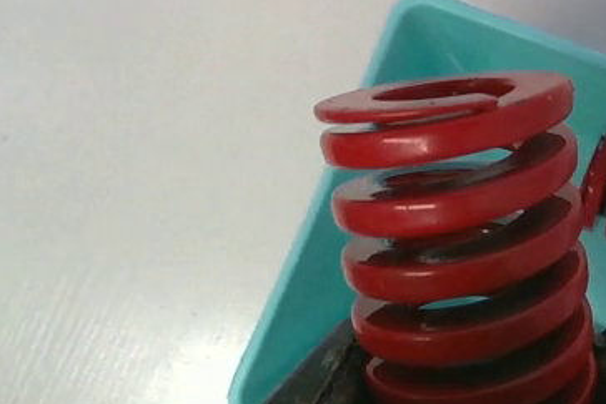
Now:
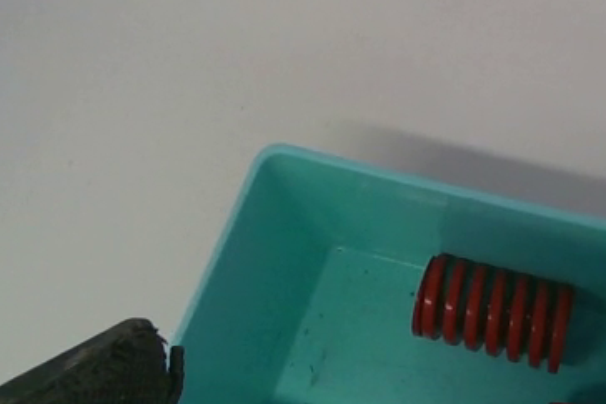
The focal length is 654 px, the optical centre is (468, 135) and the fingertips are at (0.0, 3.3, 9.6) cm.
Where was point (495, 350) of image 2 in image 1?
out of view
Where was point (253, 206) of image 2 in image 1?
[392, 65]
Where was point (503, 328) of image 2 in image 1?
out of view
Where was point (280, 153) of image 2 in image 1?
[425, 5]
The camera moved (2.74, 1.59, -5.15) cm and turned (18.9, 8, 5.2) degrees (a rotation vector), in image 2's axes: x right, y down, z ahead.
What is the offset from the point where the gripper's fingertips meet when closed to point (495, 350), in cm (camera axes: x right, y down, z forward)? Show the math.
Same point in image 1: out of view, so can't triangulate
Depth by eye: about 21.9 cm
Right of the camera = (x - centre x) * depth / focal length = (495 - 468) * 21.9 / 654 = 0.9 cm
Down from the camera = (y - centre y) * depth / focal length = (350 - 135) * 21.9 / 654 = 7.2 cm
From the fingertips = (right, down, depth) - fingertips = (0.9, 7.2, 21.9) - (0.0, 3.3, 9.6) = (0.9, 3.9, 12.3) cm
Is that point where the fingertips would close? no
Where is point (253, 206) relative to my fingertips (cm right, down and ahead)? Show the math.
Same point in image 1: (392, 65)
Lens distortion: small
Corrected for the turn = (392, 65) rotated by (-18.9, -8, -5.2) degrees = (298, 297)
Disparity in y = 297 - 206 = 91 px
Pixels from centre = 297 - 135 = 162 px
Depth = (focal length * move down - pixels from centre * move ahead) / disparity = (654 * 1.59 - 162 * (-5.15)) / 91 = (1039.86 - (-834.3)) / 91 = 1874.16 / 91 = 20.6 cm
Right of the camera = (x - centre x) * depth / focal length = (253 - 468) * 20.6 / 654 = -6.8 cm
Down from the camera = (y - centre y) * depth / focal length = (206 - 135) * 20.6 / 654 = 2.2 cm
From the fingertips = (right, down, depth) - fingertips = (-6.8, 2.2, 20.6) - (0.0, 3.3, 9.6) = (-6.8, -1.1, 11.0) cm
Is that point where the fingertips would close? no
